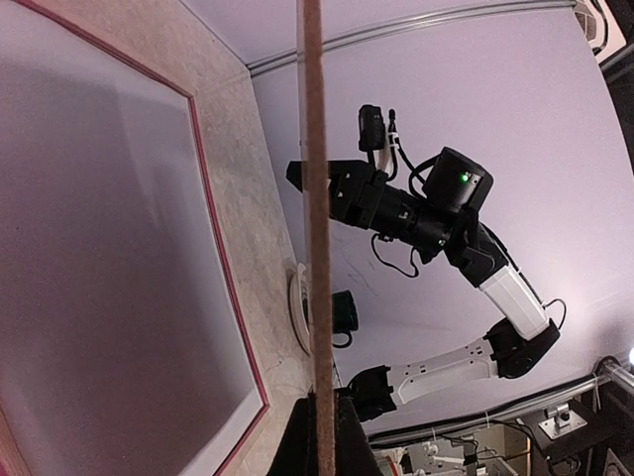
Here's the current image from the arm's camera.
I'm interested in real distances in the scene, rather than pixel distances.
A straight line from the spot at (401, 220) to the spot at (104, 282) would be 308 millimeters long.
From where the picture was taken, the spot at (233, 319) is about 419 millimeters away.
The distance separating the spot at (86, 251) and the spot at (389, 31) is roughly 838 millimeters.
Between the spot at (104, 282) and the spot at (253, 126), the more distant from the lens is the spot at (253, 126).
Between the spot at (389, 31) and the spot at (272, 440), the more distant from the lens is the spot at (389, 31).
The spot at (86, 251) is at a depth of 219 millimeters.
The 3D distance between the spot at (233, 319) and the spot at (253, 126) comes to 443 millimeters.
